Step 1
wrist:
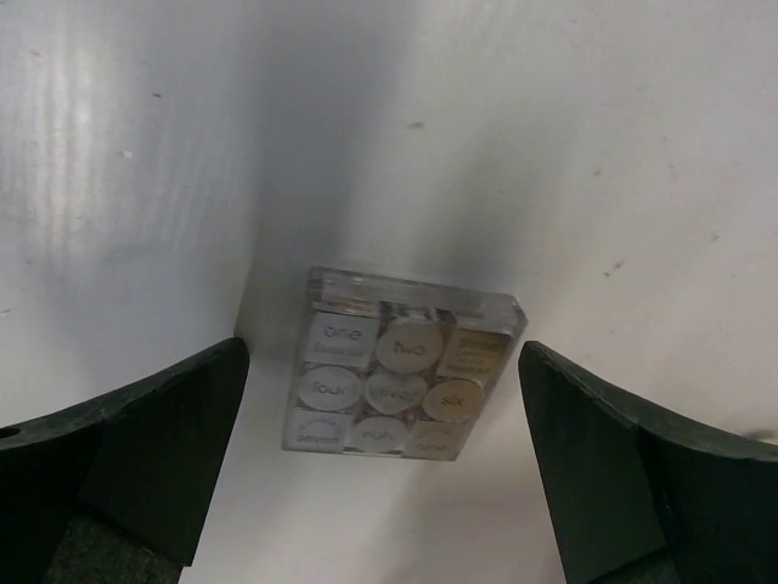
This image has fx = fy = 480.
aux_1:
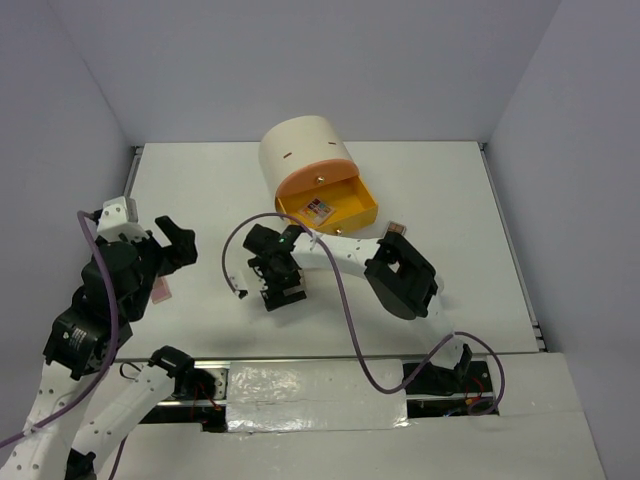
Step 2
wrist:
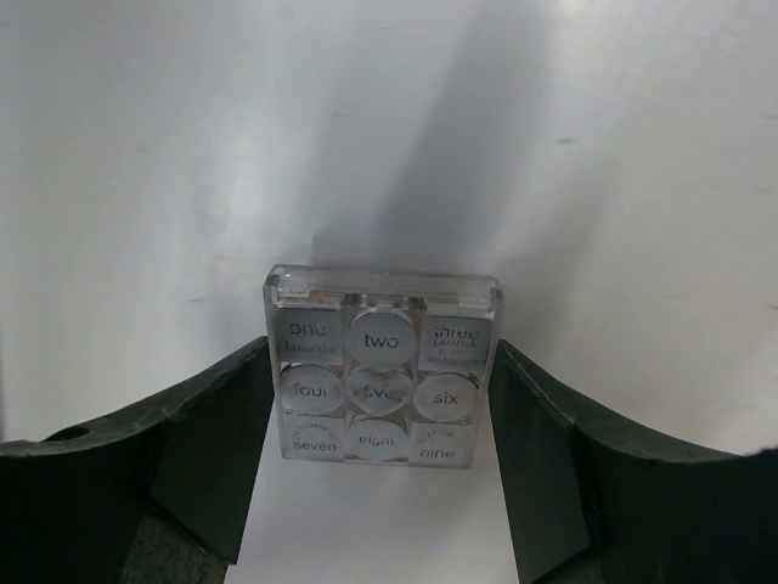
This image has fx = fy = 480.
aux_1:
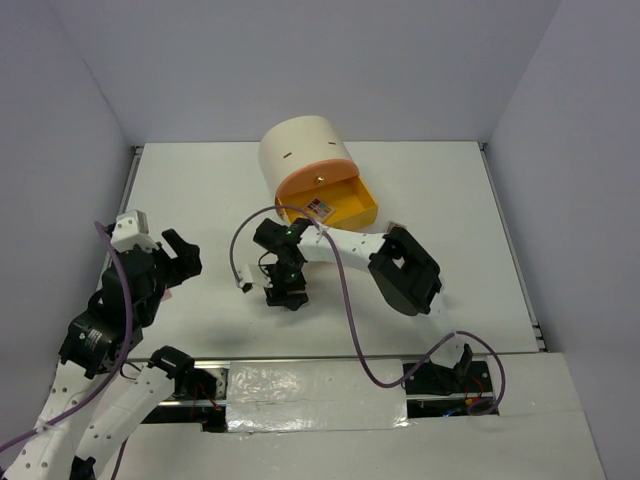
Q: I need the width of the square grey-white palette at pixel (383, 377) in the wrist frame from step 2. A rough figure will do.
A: 6 centimetres
